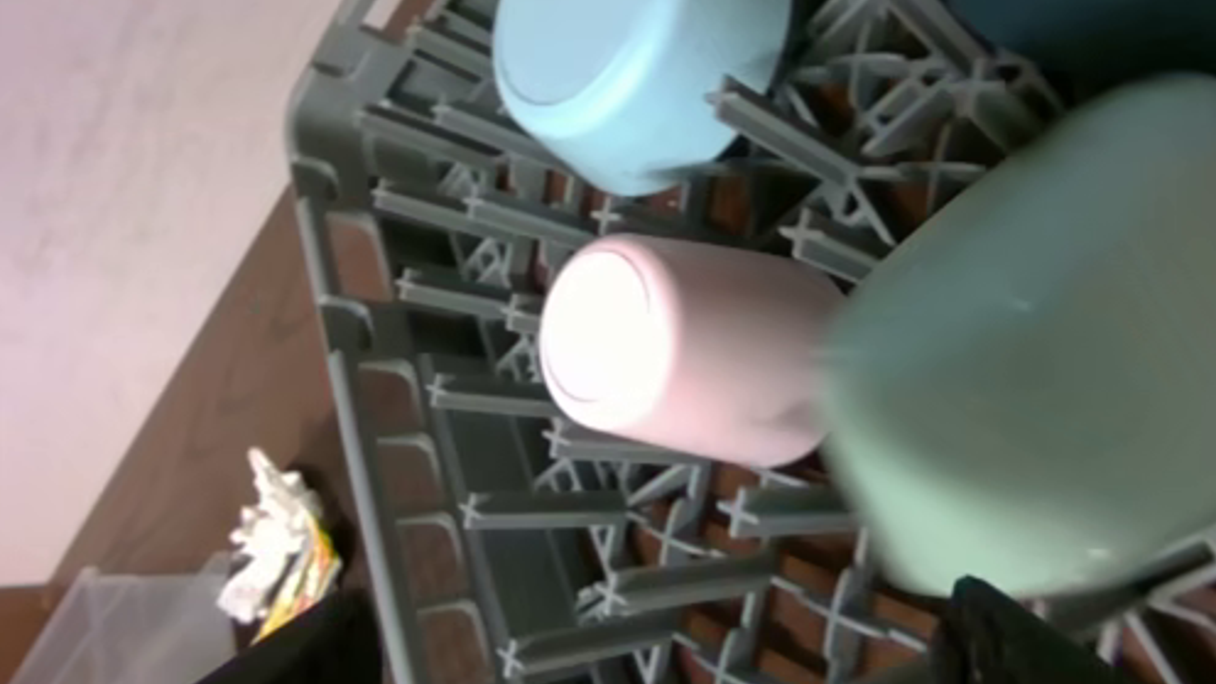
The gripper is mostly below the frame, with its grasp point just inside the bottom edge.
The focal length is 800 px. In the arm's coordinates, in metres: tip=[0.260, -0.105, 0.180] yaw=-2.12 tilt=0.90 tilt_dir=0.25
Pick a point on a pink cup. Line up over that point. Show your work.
Pink cup: at (682, 322)
Where the gripper would land: (944, 583)
Gap right in the image ≈ -0.069 m
Gap up in the image ≈ 0.063 m
Image right, in the arm's axes = (cos(yaw), sin(yaw)) = (cos(-2.12), sin(-2.12)) = (-0.522, -0.853)
Image up, in the arm's axes = (-sin(yaw), cos(yaw)) = (0.853, -0.522)
Move = gap right * image right + gap up * image up = -0.069 * (-0.522, -0.853) + 0.063 * (0.853, -0.522) = (0.090, 0.026) m
Target = tip + move = (0.260, -0.105) + (0.090, 0.026) = (0.350, -0.079) m
Distance to move = sqrt(0.090^2 + 0.026^2) = 0.094 m
Lined up before the move (within 0.02 m)? 0.094 >= 0.02, so no
